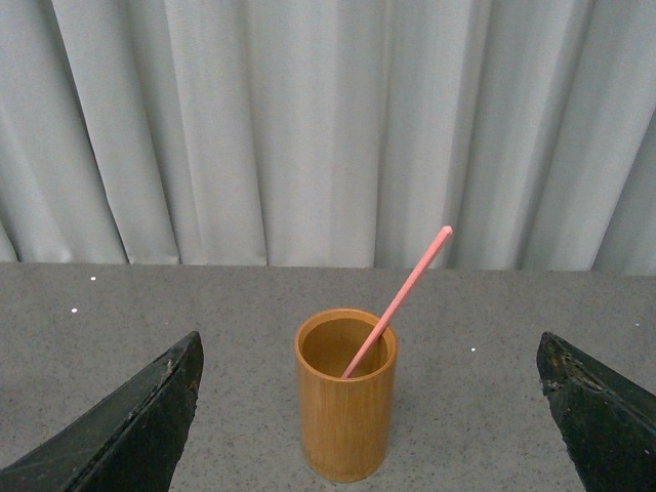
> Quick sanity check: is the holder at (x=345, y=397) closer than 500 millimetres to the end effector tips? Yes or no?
yes
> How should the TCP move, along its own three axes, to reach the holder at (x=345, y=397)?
right: 4 millimetres, down: 171 millimetres, forward: 128 millimetres
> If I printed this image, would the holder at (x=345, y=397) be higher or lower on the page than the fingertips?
lower
